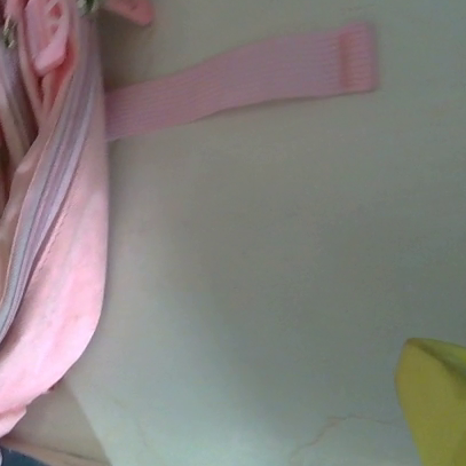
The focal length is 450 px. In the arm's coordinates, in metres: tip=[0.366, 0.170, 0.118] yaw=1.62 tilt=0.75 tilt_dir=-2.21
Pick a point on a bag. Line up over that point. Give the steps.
Bag: pixel (37, 268)
Going straight down, the gripper lands at: (330, 281)
Error right in the picture ≈ -0.114 m
Error up in the picture ≈ 0.001 m
Picture right, in the arm's axes = (cos(yaw), sin(yaw)) = (cos(1.62), sin(1.62)) = (-0.049, 0.999)
Picture up, in the arm's axes = (-sin(yaw), cos(yaw)) = (-0.999, -0.049)
Move = error right * picture right + error up * picture up = -0.114 * (-0.049, 0.999) + 0.001 * (-0.999, -0.049) = (0.005, -0.114) m
Goal = tip + move = (0.366, 0.170) + (0.005, -0.114) = (0.371, 0.056) m
Distance to move = sqrt(0.005^2 + (-0.114)^2) = 0.114 m
Already lined up (within 0.02 m)? 0.114 >= 0.02, so no
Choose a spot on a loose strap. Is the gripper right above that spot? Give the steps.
Loose strap: pixel (242, 74)
Going straight down, the gripper lands at: (330, 281)
Error right in the picture ≈ -0.039 m
Error up in the picture ≈ 0.087 m
Picture right, in the arm's axes = (cos(yaw), sin(yaw)) = (cos(1.62), sin(1.62)) = (-0.049, 0.999)
Picture up, in the arm's axes = (-sin(yaw), cos(yaw)) = (-0.999, -0.049)
Move = error right * picture right + error up * picture up = -0.039 * (-0.049, 0.999) + 0.087 * (-0.999, -0.049) = (-0.085, -0.043) m
Goal = tip + move = (0.366, 0.170) + (-0.085, -0.043) = (0.281, 0.127) m
Distance to move = sqrt((-0.085)^2 + (-0.043)^2) = 0.095 m
Lined up (within 0.02 m)? 0.095 >= 0.02, so no
